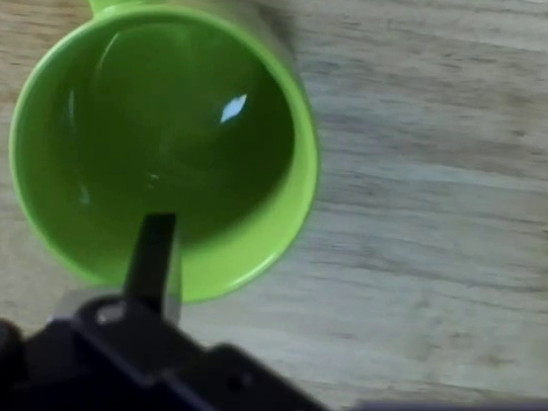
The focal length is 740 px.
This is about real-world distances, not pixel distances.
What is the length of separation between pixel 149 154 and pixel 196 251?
6.4 centimetres

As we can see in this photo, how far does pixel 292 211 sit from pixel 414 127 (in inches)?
3.99

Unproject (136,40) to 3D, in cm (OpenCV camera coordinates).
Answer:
(-5.2, -6.3, 27.7)

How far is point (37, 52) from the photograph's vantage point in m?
0.283

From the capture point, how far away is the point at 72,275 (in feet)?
1.048

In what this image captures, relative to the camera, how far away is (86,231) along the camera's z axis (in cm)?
22.6

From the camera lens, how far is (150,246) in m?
0.140

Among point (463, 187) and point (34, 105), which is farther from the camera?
point (463, 187)

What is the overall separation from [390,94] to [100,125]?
0.372 ft

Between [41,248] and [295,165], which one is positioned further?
[41,248]

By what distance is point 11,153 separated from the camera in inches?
7.78

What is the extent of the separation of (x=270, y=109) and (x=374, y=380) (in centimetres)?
13.7

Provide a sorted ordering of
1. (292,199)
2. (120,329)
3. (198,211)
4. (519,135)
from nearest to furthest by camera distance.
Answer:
(120,329), (292,199), (198,211), (519,135)

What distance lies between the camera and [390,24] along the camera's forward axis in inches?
11.17

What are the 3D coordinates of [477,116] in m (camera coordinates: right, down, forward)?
(0.081, -0.036, 0.299)

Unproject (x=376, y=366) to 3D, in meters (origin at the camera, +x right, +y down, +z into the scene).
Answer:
(0.045, 0.072, 0.341)

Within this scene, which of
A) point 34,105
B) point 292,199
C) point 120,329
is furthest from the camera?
point 292,199

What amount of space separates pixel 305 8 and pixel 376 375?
167 mm

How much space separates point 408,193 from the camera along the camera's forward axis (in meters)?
0.310

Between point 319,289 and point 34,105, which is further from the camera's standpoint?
point 319,289

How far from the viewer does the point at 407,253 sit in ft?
1.050

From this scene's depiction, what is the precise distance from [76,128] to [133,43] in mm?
48

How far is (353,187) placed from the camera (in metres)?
0.308
